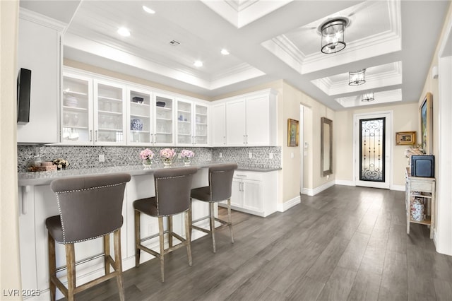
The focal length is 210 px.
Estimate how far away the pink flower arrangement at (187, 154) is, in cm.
332.4
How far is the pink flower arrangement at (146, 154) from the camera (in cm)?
290.2
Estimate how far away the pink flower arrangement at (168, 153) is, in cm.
300.0
